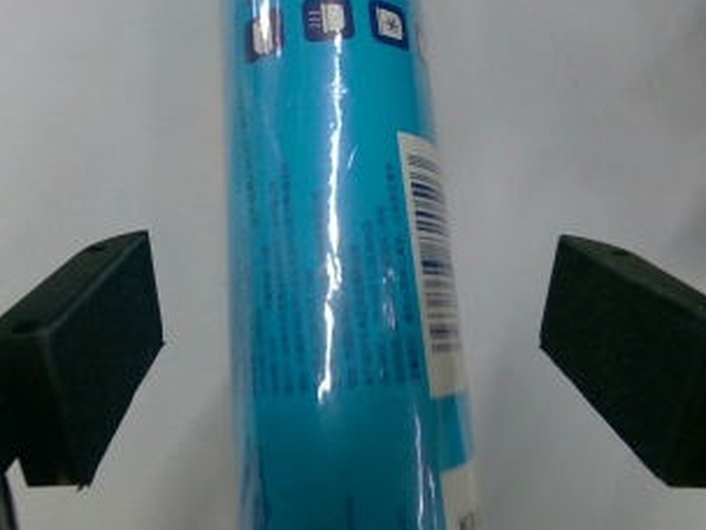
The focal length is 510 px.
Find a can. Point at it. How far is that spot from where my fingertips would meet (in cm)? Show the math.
Where the fingertips would meet: pixel (340, 252), depth ≈ 10.8 cm
Can: pixel (337, 284), depth ≈ 10.8 cm
Ahead = object depth - fingertip depth = 10.8 - 10.8 = 0.0 cm
Right of the fingertips ≈ -0.1 cm
Down from the fingertips ≈ 0.7 cm
Straight-line distance = √(ahead² + right² + down²) = √(0.0² + (-0.1)² + 0.7²) = 0.7 cm
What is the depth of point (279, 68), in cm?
11.9
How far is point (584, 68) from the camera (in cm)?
18.4
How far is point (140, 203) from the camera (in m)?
0.171
